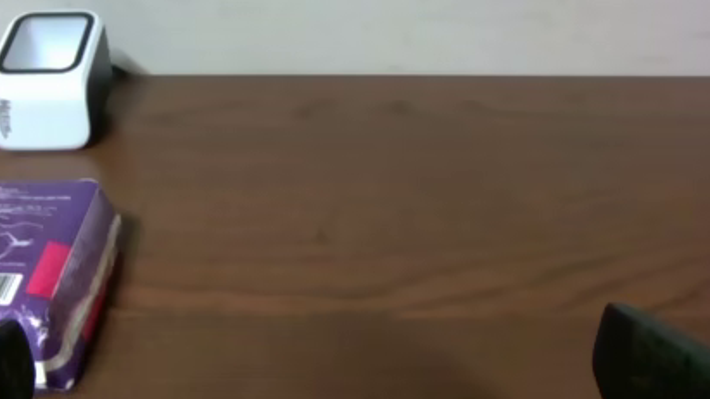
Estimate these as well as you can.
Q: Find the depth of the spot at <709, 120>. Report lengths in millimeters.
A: 548 millimeters
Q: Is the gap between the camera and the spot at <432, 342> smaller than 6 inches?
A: No
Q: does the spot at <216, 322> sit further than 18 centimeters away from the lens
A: Yes
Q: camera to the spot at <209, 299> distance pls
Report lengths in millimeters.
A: 327 millimeters
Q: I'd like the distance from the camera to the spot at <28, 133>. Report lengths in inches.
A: 17 inches
